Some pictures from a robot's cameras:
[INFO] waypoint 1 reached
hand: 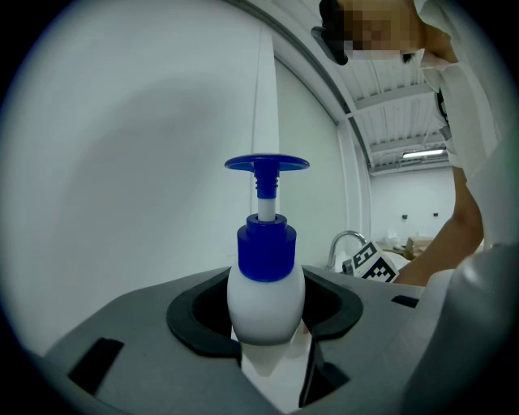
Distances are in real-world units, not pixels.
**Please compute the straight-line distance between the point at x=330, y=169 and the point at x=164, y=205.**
1.285 metres

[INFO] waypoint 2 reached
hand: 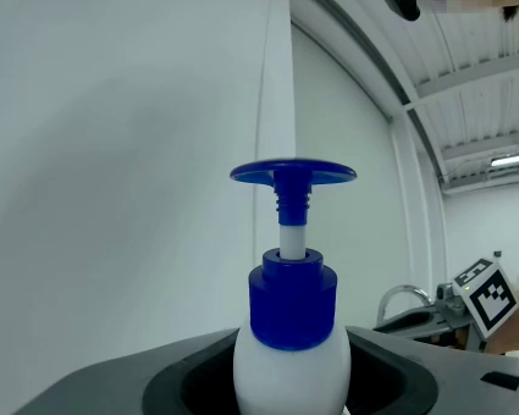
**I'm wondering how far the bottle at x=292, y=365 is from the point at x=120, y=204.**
0.243 metres

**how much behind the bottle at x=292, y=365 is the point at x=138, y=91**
0.187 metres

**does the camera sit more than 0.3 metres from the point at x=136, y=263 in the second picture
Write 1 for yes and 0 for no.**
0

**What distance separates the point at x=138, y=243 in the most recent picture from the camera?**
0.203 metres

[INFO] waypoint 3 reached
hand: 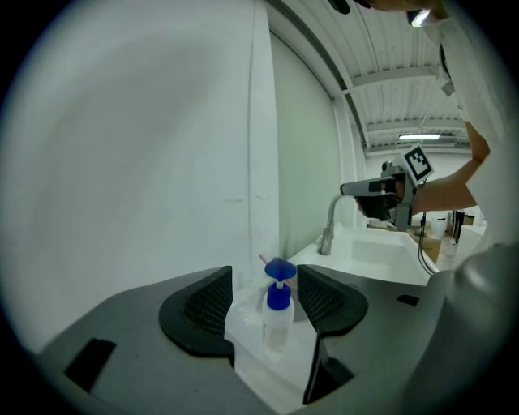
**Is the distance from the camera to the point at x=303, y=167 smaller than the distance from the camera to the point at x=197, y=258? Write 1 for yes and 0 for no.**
0

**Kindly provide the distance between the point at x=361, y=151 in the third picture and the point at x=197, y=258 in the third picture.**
3.400 metres

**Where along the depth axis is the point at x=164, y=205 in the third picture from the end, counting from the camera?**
0.165 metres

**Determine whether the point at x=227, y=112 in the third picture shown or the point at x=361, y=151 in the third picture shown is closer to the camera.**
The point at x=227, y=112 in the third picture shown

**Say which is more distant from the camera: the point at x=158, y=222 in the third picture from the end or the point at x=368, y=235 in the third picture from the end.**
The point at x=368, y=235 in the third picture from the end

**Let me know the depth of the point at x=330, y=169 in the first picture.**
1.080 metres

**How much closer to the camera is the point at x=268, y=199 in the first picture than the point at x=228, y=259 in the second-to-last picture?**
0.194 metres

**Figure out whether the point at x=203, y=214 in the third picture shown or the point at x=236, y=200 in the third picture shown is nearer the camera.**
The point at x=203, y=214 in the third picture shown

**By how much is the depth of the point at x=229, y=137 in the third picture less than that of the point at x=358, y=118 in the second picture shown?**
0.889 metres

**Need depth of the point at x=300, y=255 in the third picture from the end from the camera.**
0.657 metres

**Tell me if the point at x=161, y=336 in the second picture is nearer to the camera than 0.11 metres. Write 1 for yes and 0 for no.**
0

